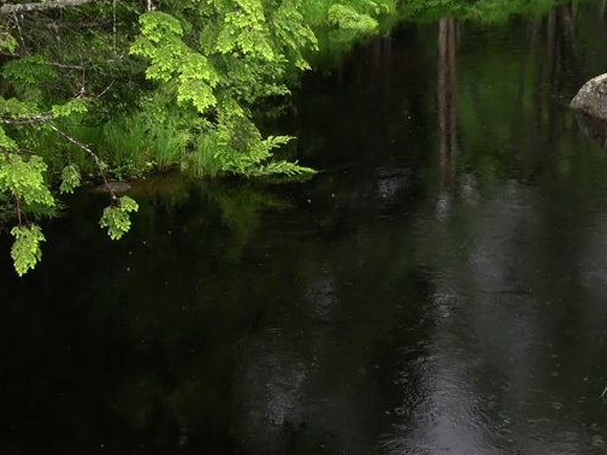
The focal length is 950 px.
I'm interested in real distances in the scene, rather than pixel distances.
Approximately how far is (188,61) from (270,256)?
3.56m

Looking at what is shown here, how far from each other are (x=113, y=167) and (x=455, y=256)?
491 cm

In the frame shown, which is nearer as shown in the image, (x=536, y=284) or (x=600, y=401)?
(x=600, y=401)

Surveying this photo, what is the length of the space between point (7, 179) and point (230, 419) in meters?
2.44

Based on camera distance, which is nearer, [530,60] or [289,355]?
[289,355]

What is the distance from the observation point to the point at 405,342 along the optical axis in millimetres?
8375

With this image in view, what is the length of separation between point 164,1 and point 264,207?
13.1ft

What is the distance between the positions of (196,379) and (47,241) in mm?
3537

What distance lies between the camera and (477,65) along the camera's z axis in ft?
63.2

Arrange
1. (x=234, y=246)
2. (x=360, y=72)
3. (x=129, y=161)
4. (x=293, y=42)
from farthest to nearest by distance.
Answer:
(x=360, y=72), (x=129, y=161), (x=234, y=246), (x=293, y=42)

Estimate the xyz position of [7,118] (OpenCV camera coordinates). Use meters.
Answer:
(-2.21, -0.83, 7.45)

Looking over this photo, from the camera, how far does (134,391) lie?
26.0 feet

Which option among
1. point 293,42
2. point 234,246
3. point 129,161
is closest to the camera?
point 293,42

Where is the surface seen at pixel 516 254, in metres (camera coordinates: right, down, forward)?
(2.27, 0.29, 10.01)

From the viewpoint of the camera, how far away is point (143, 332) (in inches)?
350

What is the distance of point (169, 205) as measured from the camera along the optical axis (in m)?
12.0

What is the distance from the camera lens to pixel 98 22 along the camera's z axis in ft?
29.6

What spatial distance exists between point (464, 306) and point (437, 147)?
5.39 metres

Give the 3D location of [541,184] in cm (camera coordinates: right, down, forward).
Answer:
(311, -55, 1218)

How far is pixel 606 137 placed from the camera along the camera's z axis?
14.1m

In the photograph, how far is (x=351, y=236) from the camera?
10.7 metres

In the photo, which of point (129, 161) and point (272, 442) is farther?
point (129, 161)

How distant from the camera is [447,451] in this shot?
6.83 m
